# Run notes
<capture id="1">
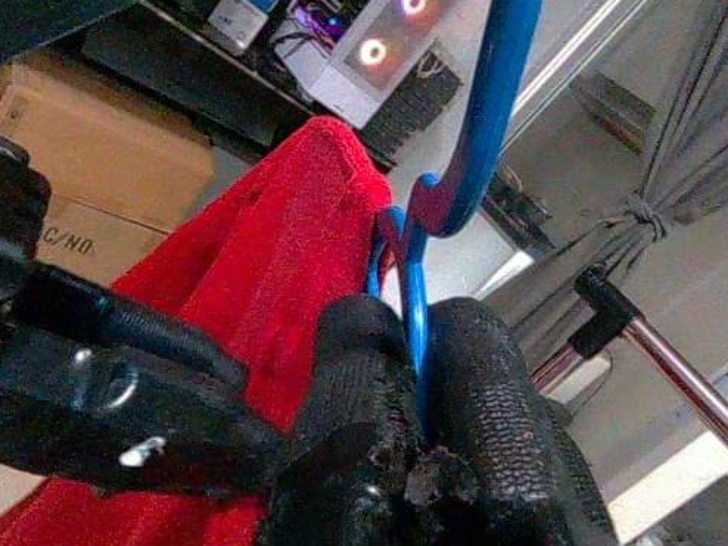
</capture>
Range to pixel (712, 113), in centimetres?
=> 116.2 cm
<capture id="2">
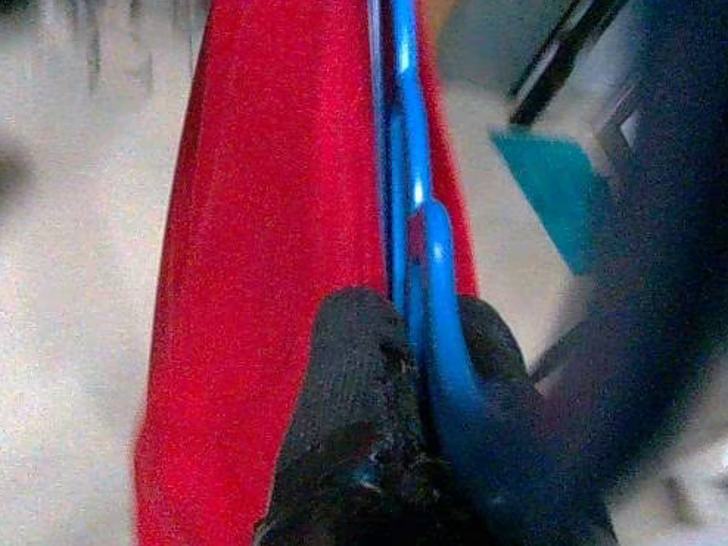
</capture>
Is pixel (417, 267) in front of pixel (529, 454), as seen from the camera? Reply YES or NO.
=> NO
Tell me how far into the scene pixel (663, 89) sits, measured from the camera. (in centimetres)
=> 6.5 cm
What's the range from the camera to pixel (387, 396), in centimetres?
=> 6.5 cm
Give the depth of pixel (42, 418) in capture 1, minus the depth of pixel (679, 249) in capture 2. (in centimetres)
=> 4.0 cm
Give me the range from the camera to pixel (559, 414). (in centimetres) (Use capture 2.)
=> 7.0 cm
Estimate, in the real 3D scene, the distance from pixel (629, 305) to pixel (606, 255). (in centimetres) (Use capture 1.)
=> 73.2 cm
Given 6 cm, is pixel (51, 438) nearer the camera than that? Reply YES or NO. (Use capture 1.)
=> NO
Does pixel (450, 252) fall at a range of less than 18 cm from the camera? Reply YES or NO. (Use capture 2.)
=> YES
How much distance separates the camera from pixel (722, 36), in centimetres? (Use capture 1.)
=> 113.5 cm
